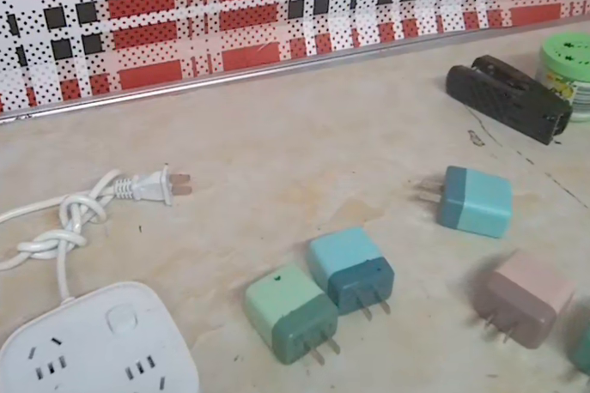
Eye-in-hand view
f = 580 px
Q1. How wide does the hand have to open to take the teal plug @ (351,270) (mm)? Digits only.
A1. 44

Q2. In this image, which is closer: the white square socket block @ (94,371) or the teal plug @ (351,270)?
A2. white square socket block

